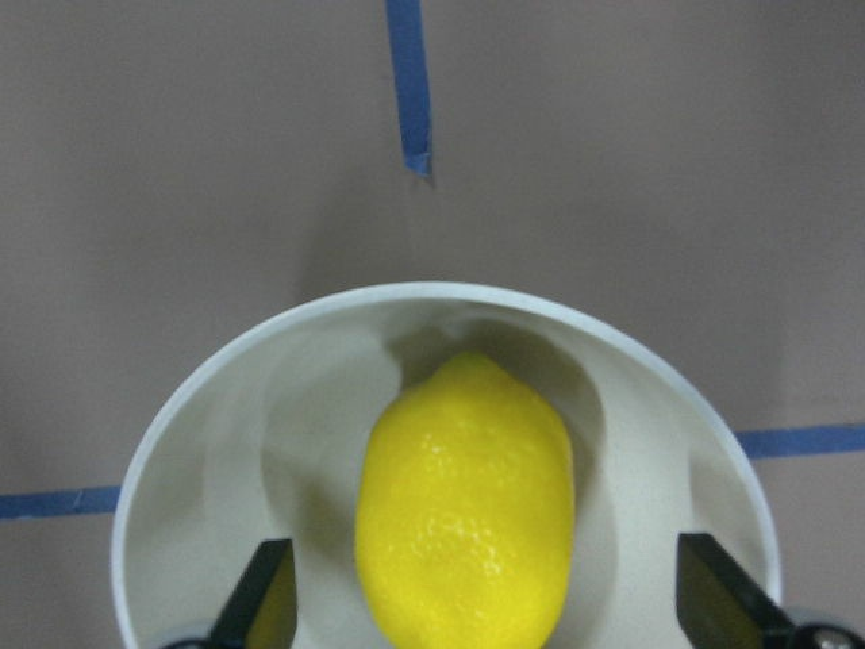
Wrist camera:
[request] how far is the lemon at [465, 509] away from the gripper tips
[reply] 1.5 centimeters
